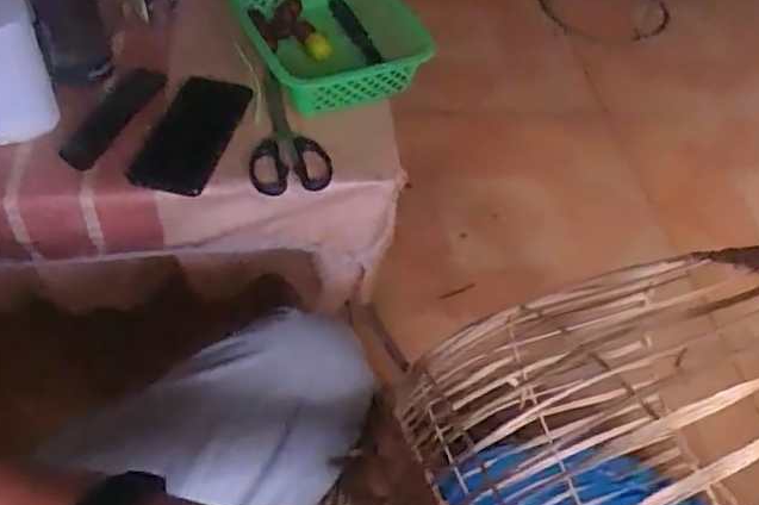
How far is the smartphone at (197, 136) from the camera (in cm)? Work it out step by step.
Opposite edges: (225, 80), (158, 191)
Actual size across the view ~ 13.3 cm
Apparent size = sqrt((225 - 158)**2 + (191 - 80)**2) = 130 px
Focal length ~ 680 px
Distance = focal length * actual size / apparent size = 680 * 13.3 / 130 = 69.6 cm
